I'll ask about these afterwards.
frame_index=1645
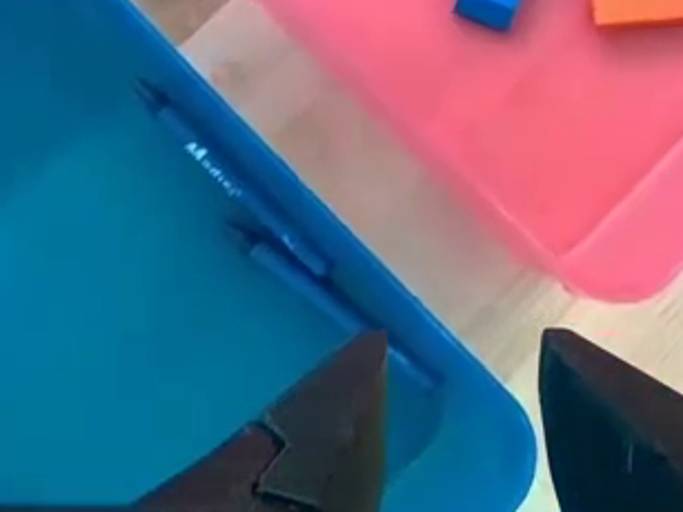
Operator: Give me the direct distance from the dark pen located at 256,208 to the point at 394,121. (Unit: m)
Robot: 0.055
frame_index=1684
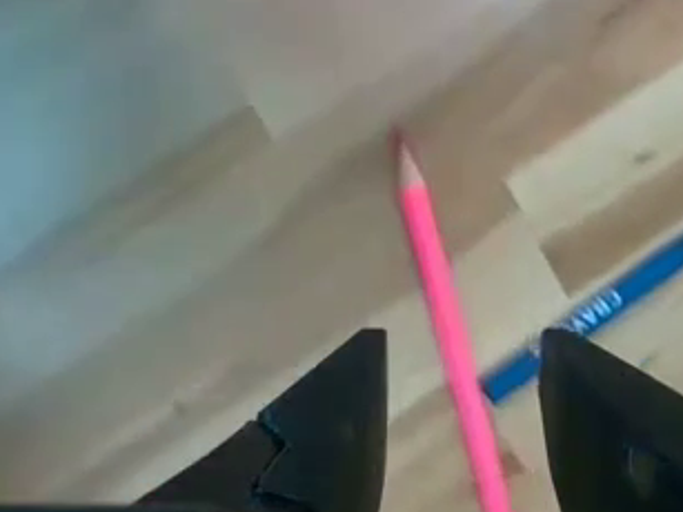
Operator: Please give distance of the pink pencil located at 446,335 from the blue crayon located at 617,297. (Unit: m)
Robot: 0.056
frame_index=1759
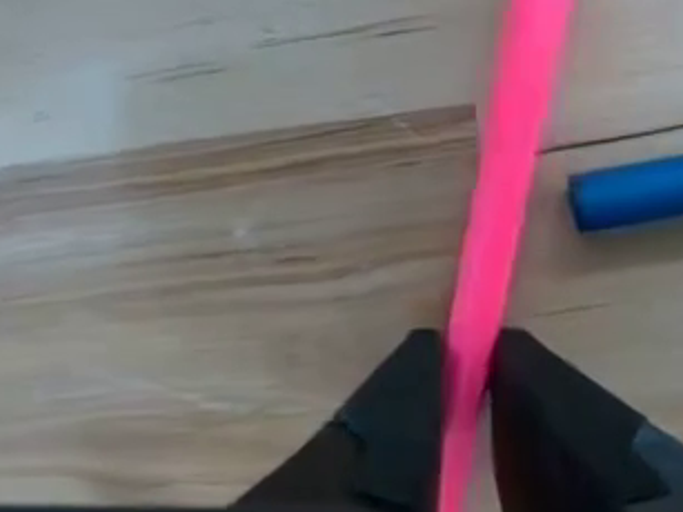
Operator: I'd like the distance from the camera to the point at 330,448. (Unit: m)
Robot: 0.069
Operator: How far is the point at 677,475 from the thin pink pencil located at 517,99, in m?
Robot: 0.047
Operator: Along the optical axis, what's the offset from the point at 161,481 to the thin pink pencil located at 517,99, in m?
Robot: -0.033
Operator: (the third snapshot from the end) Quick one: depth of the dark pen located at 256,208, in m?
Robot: 0.236
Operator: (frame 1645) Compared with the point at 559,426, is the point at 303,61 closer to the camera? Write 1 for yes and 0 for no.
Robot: 0
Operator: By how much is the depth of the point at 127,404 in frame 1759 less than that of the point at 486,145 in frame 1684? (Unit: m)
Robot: 0.081
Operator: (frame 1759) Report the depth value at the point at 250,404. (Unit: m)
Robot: 0.111
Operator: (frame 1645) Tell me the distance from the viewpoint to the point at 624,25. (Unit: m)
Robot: 0.238
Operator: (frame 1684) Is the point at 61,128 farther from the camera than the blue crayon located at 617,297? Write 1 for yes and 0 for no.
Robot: 0
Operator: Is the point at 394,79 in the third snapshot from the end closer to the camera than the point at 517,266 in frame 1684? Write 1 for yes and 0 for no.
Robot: 0
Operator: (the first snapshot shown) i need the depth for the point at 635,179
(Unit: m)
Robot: 0.242
